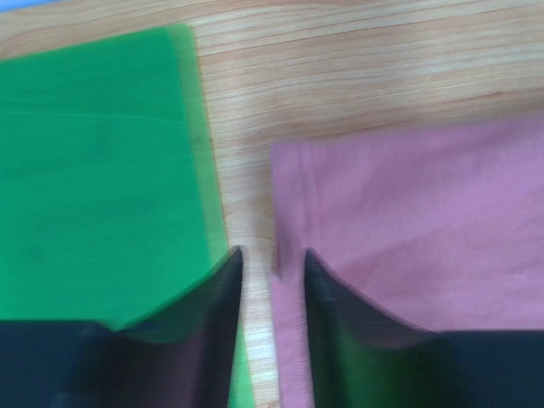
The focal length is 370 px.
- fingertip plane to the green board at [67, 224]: 58 millimeters.
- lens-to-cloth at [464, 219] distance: 207 millimeters.
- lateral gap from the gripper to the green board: Left 131 millimeters.
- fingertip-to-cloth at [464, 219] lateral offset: Right 108 millimeters.
